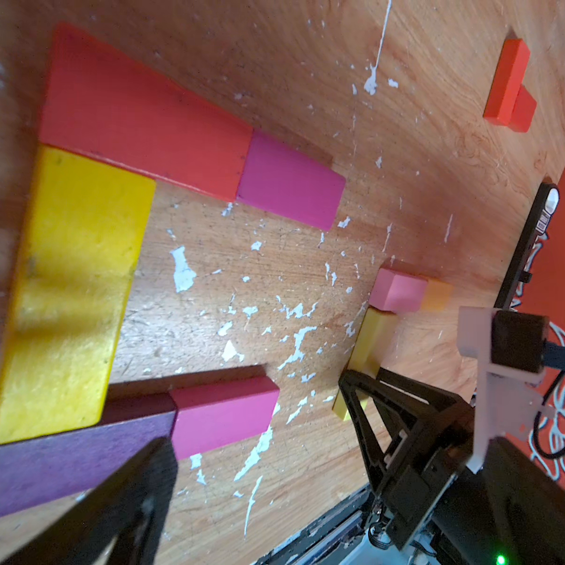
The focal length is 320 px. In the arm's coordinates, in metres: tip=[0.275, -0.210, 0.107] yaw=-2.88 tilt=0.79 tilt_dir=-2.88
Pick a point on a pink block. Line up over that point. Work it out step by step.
Pink block: at (224, 413)
Spot straight below the gripper: (195, 323)
Error right in the picture ~ -0.001 m
Error up in the picture ~ -0.045 m
Picture right, in the arm's axes = (cos(yaw), sin(yaw)) = (cos(-2.88), sin(-2.88)) = (-0.966, -0.259)
Picture up, in the arm's axes = (-sin(yaw), cos(yaw)) = (0.259, -0.966)
Move = error right * picture right + error up * picture up = -0.001 * (-0.966, -0.259) + (-0.045) * (0.259, -0.966) = (-0.011, 0.044) m
Goal = tip + move = (0.275, -0.210) + (-0.011, 0.044) = (0.264, -0.166) m
Distance to move = sqrt((-0.011)**2 + 0.044**2) = 0.045 m
Lined up already (within 0.02 m)? 0.045 >= 0.02, so no
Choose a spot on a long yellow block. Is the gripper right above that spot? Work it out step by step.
Long yellow block: at (89, 206)
Spot straight below the gripper: (195, 323)
Error right in the picture ~ -0.028 m
Error up in the picture ~ 0.061 m
Picture right, in the arm's axes = (cos(yaw), sin(yaw)) = (cos(-2.88), sin(-2.88)) = (-0.966, -0.259)
Picture up, in the arm's axes = (-sin(yaw), cos(yaw)) = (0.259, -0.966)
Move = error right * picture right + error up * picture up = -0.028 * (-0.966, -0.259) + 0.061 * (0.259, -0.966) = (0.043, -0.052) m
Goal = tip + move = (0.275, -0.210) + (0.043, -0.052) = (0.318, -0.262) m
Distance to move = sqrt(0.043**2 + (-0.052)**2) = 0.067 m
Lined up (within 0.02 m)? 0.067 >= 0.02, so no
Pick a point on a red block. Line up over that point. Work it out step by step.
Red block: at (117, 114)
Spot straight below the gripper: (195, 323)
Error right in the picture ~ -0.015 m
Error up in the picture ~ 0.085 m
Picture right, in the arm's axes = (cos(yaw), sin(yaw)) = (cos(-2.88), sin(-2.88)) = (-0.966, -0.259)
Picture up, in the arm's axes = (-sin(yaw), cos(yaw)) = (0.259, -0.966)
Move = error right * picture right + error up * picture up = -0.015 * (-0.966, -0.259) + 0.085 * (0.259, -0.966) = (0.037, -0.078) m
Goal = tip + move = (0.275, -0.210) + (0.037, -0.078) = (0.312, -0.288) m
Distance to move = sqrt(0.037**2 + (-0.078)**2) = 0.086 m
Lined up already (within 0.02 m)? 0.086 >= 0.02, so no
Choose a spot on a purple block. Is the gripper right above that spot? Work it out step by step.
Purple block: at (286, 185)
Spot straight below the gripper: (195, 323)
Error right in the picture ~ 0.046 m
Error up in the picture ~ 0.056 m
Picture right, in the arm's axes = (cos(yaw), sin(yaw)) = (cos(-2.88), sin(-2.88)) = (-0.966, -0.259)
Picture up, in the arm's axes = (-sin(yaw), cos(yaw)) = (0.259, -0.966)
Move = error right * picture right + error up * picture up = 0.046 * (-0.966, -0.259) + 0.056 * (0.259, -0.966) = (-0.030, -0.066) m
Goal = tip + move = (0.275, -0.210) + (-0.030, -0.066) = (0.245, -0.276) m
Distance to move = sqrt((-0.030)**2 + (-0.066)**2) = 0.072 m
Lined up (within 0.02 m)? 0.072 >= 0.02, so no
